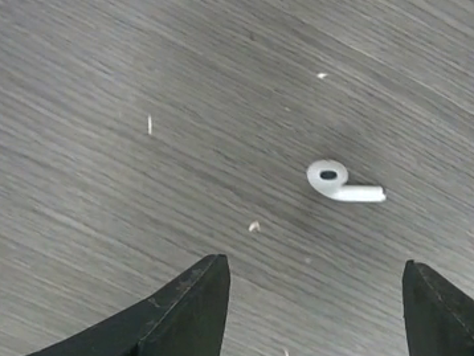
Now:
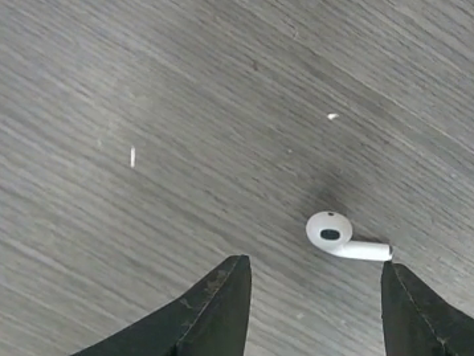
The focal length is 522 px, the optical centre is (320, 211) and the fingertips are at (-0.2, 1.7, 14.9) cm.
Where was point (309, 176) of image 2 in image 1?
[305, 130]
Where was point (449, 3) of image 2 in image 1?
out of view
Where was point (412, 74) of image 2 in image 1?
[388, 33]
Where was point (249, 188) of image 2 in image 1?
[254, 145]
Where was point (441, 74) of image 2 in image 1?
[413, 31]
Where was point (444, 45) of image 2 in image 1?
[413, 6]
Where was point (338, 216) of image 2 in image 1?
[334, 162]
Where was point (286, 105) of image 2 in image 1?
[281, 68]
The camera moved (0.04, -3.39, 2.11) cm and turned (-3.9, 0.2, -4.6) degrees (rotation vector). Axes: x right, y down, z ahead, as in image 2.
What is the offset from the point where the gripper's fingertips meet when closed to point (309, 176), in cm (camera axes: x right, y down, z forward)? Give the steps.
Same point in image 1: (305, 130)
Lens distortion: small
Corrected for the turn = (305, 130) rotated by (3.9, -0.2, 4.6) degrees = (311, 92)
Disparity in y = 92 - 176 = -84 px
Pixels from centre = 92 - 211 = -119 px
Depth = (focal length * move down - pixels from centre * move ahead) / disparity = (522 * (-3.39) - (-119) * 2.11) / (-84) = (-1769.58 - (-251.09)) / (-84) = -1518.49 / (-84) = 18.1 cm
Right of the camera = (x - centre x) * depth / focal length = (309 - 320) * 18.1 / 522 = -0.4 cm
Down from the camera = (y - centre y) * depth / focal length = (176 - 211) * 18.1 / 522 = -1.2 cm
Offset = (right, down, depth) - fingertips = (-0.4, -1.2, 18.1) - (-0.2, 1.7, 14.9) = (-0.2, -2.9, 3.2) cm
Between the fingers? no
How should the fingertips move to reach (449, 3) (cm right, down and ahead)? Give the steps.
Same point in image 1: out of view, so can't triangulate
Depth by eye: about 16.8 cm
Right of the camera = (x - centre x) * depth / focal length = (449 - 320) * 16.8 / 522 = 4.2 cm
Down from the camera = (y - centre y) * depth / focal length = (3 - 211) * 16.8 / 522 = -6.7 cm
Offset = (right, down, depth) - fingertips = (4.2, -6.7, 16.8) - (-0.2, 1.7, 14.9) = (4.4, -8.4, 1.9) cm
Between the fingers? no
